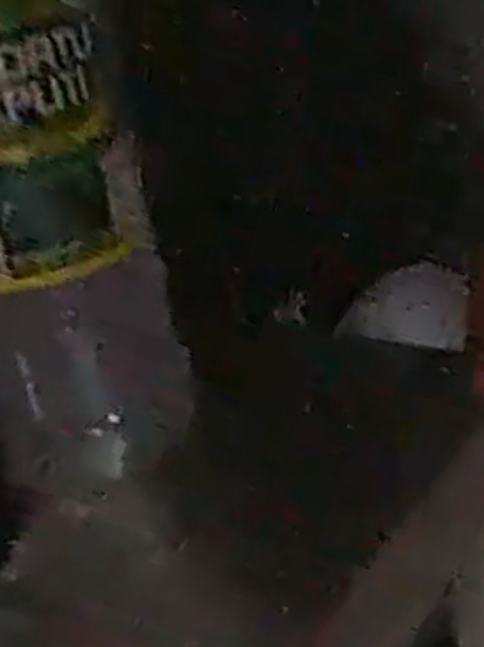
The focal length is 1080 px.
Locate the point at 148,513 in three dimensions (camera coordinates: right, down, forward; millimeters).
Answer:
(-33, 67, 389)

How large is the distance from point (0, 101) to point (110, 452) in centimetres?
12.7

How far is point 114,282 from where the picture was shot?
0.37 m

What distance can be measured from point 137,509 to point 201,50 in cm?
16.2

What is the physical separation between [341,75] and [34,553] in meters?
0.20

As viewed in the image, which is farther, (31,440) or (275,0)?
(275,0)

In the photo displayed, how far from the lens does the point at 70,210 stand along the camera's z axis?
0.34m

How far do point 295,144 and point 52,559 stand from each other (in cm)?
17.2

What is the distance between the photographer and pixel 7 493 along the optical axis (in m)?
0.34

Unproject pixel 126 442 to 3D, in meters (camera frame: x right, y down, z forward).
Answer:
(-0.040, 0.041, 0.381)

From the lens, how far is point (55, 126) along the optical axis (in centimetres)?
32.7

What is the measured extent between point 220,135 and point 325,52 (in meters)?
0.06

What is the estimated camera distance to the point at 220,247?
1.306 ft

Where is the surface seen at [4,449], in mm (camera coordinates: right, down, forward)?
(-74, 39, 340)

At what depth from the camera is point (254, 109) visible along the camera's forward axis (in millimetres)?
388

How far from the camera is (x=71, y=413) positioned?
0.36 metres

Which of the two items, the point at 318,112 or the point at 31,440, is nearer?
the point at 31,440

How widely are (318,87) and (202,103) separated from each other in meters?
0.05

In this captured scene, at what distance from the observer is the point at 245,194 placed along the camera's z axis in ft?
1.31

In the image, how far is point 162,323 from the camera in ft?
1.27
